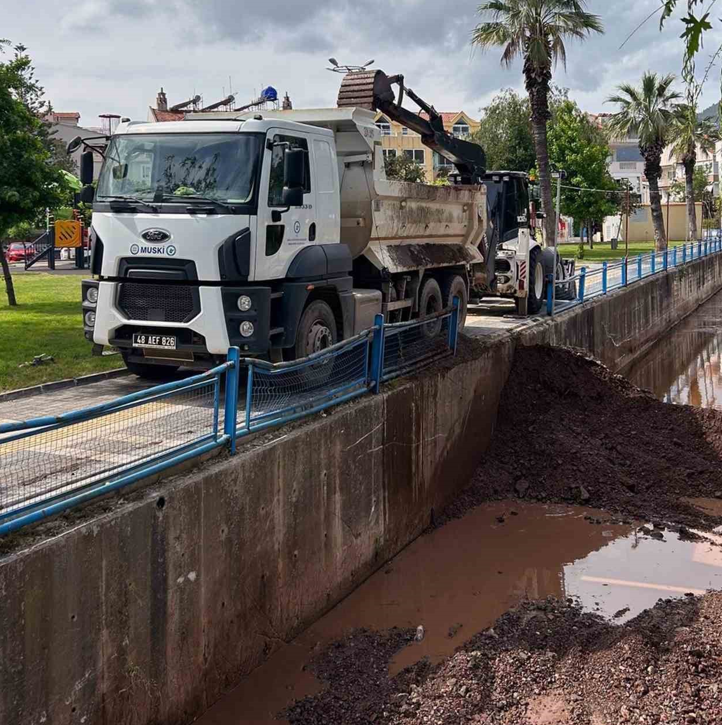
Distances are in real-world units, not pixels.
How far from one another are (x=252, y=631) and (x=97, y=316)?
3.86m

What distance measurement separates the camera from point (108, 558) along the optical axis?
5979mm

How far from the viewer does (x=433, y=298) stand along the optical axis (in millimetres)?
14181

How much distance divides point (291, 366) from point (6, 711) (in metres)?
3.98

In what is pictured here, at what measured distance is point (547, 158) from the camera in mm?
29385

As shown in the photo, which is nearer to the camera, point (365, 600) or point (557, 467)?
point (365, 600)

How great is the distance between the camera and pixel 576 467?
12300mm

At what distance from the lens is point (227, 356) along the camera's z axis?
8.38 meters

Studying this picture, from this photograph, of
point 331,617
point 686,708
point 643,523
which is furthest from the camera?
point 643,523

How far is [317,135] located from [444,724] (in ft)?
21.3

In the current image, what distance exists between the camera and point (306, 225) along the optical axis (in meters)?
10.1

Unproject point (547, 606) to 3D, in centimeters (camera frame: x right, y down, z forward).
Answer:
(175, 228, 874)

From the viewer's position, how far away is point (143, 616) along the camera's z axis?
628cm

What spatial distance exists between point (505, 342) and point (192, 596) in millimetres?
8733

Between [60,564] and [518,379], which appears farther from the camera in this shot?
[518,379]

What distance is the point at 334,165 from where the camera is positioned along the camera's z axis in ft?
35.6

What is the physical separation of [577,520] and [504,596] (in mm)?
2340

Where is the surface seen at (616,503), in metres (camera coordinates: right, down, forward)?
(3.19, 1.76, 11.66)

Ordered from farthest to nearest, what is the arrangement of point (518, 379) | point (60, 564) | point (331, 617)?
point (518, 379) → point (331, 617) → point (60, 564)

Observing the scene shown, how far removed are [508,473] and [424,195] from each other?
13.3 ft

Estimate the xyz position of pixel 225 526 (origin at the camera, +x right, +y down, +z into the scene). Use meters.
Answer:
(-1.04, 1.26, 7.26)

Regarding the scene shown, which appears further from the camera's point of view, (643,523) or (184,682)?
(643,523)

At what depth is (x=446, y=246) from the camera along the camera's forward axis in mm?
14477
